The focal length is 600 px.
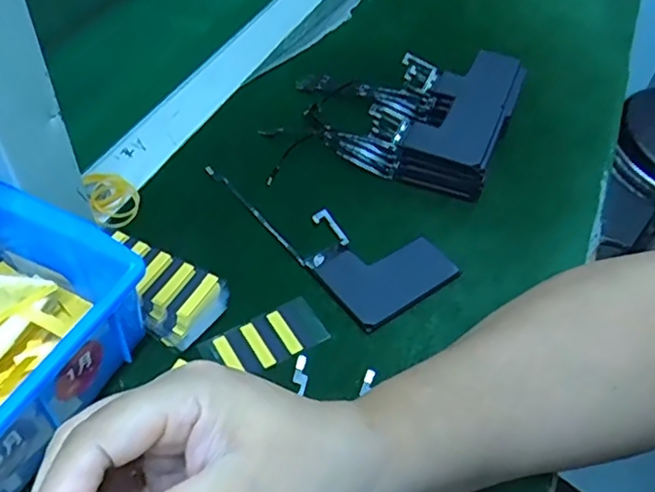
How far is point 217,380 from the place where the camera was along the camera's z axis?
20.3 centimetres

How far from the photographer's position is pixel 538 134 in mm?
472

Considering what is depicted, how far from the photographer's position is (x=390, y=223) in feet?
1.299

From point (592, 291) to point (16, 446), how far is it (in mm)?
265

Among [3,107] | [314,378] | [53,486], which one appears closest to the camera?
[53,486]

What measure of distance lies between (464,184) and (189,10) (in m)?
1.514

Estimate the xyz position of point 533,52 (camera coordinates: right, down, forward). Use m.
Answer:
(0.245, -0.230, 0.708)

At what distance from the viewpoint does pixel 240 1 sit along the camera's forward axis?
1638mm

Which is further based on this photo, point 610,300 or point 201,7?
point 201,7

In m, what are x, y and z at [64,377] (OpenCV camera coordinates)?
(-0.118, 0.059, 0.268)

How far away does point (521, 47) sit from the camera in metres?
0.715

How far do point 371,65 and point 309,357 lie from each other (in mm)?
275

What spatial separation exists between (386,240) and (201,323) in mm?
129

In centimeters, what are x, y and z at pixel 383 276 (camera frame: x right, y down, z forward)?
(3.5, 1.9, 36.6)

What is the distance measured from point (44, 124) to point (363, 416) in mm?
220

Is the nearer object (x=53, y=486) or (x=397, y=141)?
(x=53, y=486)

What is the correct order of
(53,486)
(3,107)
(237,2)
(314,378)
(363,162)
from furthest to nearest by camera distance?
1. (237,2)
2. (363,162)
3. (314,378)
4. (3,107)
5. (53,486)

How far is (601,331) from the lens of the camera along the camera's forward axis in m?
0.269

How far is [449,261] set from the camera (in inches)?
14.88

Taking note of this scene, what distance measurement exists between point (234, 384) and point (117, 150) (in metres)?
0.287

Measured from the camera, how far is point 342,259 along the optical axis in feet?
1.220

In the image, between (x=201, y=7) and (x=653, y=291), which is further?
(x=201, y=7)

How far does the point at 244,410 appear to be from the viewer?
0.199 m
